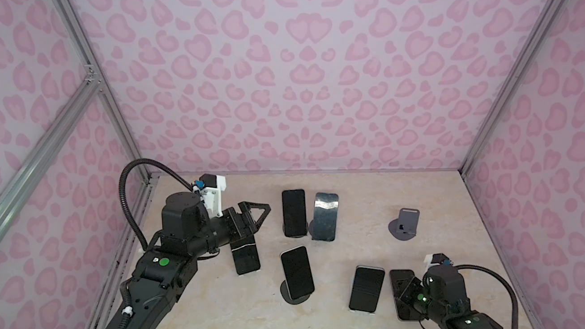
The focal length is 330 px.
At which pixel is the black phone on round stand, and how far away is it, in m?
(296, 262), 0.837 m
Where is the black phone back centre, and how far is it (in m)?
(294, 202), 0.995 m
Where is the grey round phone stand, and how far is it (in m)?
(404, 228), 1.020 m
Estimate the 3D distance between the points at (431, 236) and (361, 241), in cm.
22.2
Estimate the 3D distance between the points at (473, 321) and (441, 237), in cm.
47.5
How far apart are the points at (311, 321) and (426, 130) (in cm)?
73.5
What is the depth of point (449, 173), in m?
1.242
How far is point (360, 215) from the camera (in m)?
1.112
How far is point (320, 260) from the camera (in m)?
1.005
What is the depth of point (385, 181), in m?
1.215
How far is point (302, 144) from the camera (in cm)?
117.2
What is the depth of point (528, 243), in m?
0.974
